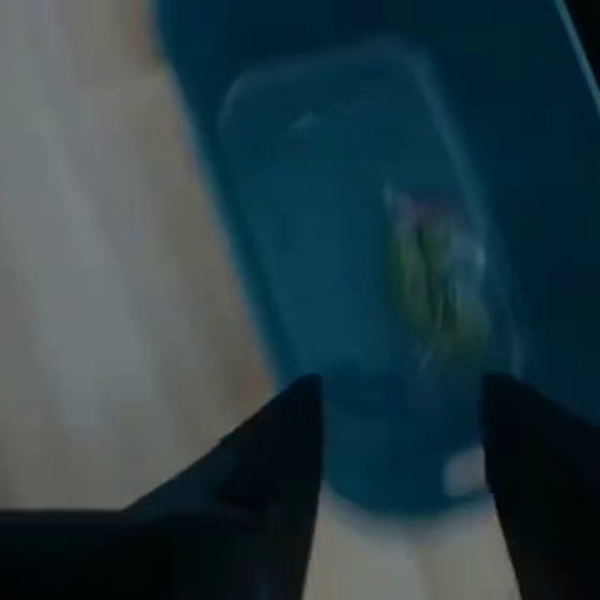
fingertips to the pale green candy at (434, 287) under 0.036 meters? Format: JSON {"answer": false}
